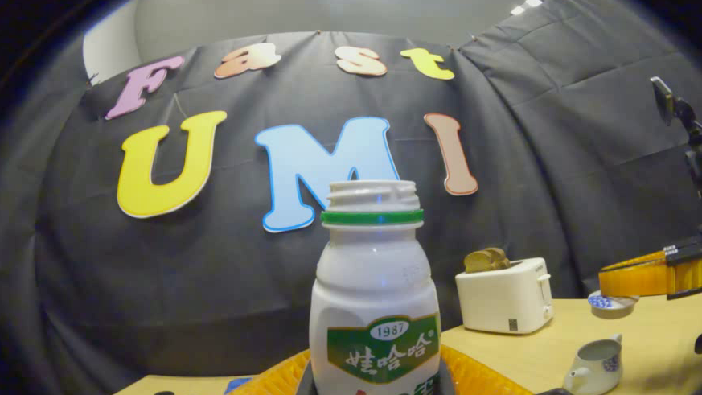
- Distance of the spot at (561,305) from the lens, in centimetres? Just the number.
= 43.8
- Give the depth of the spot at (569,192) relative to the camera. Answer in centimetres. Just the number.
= 61.6
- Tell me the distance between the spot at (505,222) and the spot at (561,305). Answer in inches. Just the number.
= 14.3
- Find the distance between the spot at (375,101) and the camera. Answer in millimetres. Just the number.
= 779
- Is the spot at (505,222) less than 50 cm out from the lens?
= No.
